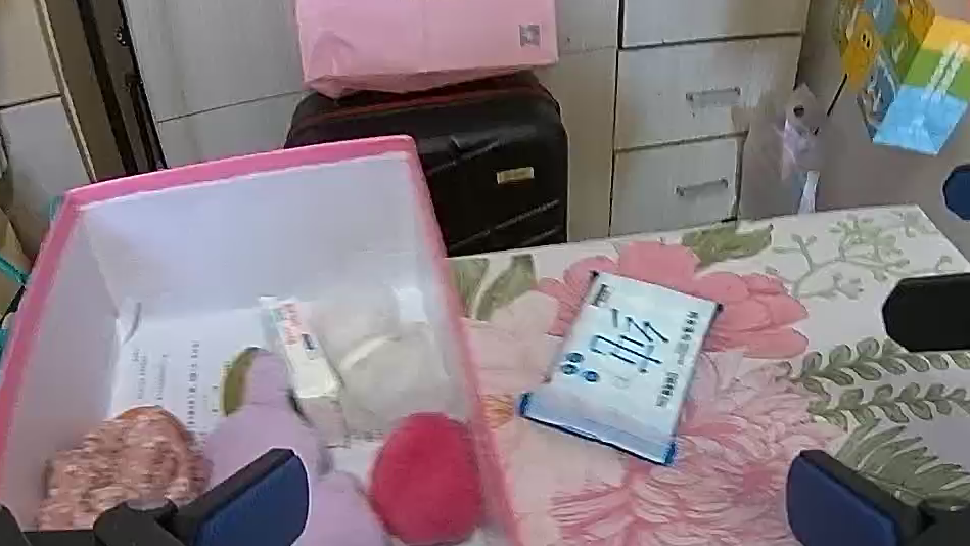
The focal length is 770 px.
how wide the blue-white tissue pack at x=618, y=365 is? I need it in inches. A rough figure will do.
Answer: 3
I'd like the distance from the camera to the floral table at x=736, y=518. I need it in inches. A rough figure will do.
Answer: 14
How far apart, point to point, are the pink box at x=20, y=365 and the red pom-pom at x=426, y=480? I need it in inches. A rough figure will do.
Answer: 8
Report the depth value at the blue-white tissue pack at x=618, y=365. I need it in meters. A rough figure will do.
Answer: 0.41
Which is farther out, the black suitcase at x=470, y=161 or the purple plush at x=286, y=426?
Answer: black suitcase
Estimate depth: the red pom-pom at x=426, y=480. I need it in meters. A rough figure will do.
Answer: 0.31
